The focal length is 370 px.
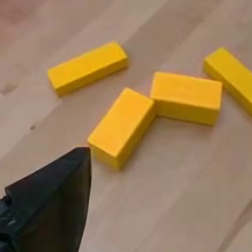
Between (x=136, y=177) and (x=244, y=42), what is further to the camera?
(x=244, y=42)

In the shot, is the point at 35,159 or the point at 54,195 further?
the point at 35,159

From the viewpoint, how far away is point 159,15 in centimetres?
39.5

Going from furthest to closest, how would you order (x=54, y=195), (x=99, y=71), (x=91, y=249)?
(x=99, y=71)
(x=91, y=249)
(x=54, y=195)

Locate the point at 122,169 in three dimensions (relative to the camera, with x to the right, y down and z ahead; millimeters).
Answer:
(-2, 36, 317)

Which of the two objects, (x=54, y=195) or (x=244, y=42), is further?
(x=244, y=42)

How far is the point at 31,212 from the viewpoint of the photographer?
0.070 metres

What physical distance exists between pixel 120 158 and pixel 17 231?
0.778ft

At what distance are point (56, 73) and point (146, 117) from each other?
10.0 centimetres

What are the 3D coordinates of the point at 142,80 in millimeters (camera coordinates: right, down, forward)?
(16, -45, 357)

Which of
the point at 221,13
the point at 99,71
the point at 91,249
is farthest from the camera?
the point at 221,13

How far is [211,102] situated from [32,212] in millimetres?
257

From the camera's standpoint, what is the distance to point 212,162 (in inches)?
12.38

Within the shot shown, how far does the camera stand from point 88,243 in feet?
0.956

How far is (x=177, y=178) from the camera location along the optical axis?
310mm

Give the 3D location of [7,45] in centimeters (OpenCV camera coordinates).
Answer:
(-12.4, -8.5, 38.7)

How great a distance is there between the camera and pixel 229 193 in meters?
0.301

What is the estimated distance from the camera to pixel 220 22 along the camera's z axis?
0.387 metres

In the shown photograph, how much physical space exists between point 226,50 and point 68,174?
0.315 m

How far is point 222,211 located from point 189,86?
107mm

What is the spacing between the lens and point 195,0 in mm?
404

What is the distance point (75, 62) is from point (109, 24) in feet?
0.225

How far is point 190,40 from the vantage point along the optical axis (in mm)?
377
